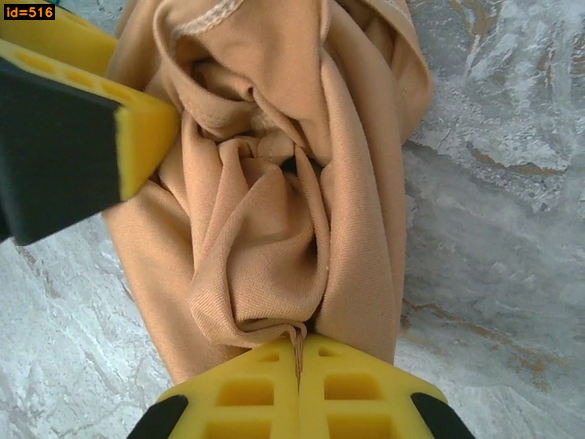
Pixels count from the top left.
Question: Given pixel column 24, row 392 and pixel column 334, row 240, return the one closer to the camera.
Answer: Pixel column 334, row 240.

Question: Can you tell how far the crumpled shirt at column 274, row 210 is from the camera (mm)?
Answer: 99 mm.

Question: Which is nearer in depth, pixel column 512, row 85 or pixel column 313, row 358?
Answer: Pixel column 313, row 358.

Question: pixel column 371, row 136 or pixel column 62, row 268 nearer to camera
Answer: Pixel column 371, row 136.

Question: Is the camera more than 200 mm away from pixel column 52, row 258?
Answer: Yep.

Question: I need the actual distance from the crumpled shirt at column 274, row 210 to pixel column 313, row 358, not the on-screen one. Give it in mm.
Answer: 40 mm.

